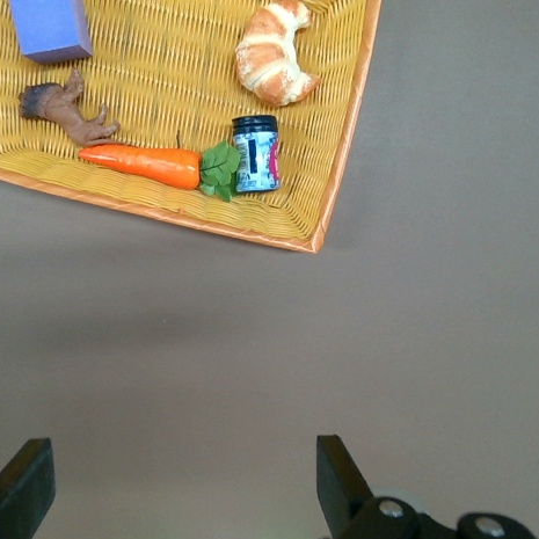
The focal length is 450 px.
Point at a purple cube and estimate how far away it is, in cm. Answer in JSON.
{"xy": [52, 31], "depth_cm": 43.2}
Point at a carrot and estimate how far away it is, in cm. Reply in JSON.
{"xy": [170, 167], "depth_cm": 48.8}
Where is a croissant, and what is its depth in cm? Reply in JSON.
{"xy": [268, 70], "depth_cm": 44.6}
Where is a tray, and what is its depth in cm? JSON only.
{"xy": [160, 68], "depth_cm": 49.2}
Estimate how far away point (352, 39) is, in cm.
43.7
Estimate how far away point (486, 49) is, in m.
0.471
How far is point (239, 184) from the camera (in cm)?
47.7
